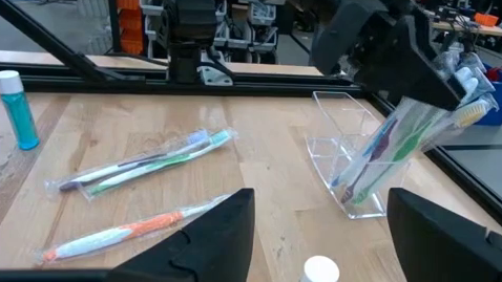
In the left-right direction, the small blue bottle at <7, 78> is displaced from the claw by 317 mm to the left.
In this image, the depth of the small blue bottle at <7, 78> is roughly 367 mm.
